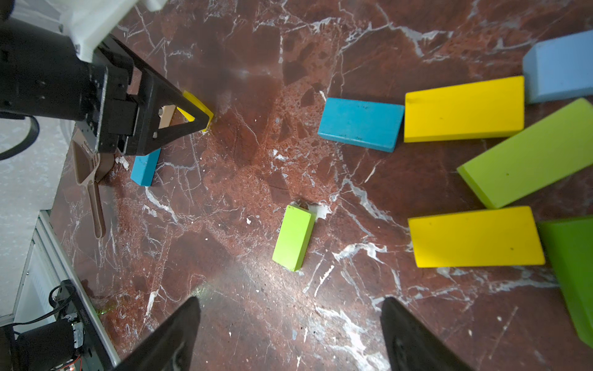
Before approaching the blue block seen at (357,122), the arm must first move five centimetres right and six centimetres up.
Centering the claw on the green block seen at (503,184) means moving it twelve centimetres right and three centimetres up.
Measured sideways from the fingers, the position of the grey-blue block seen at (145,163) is twenty centimetres left.
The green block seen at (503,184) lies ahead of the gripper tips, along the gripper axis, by five centimetres.
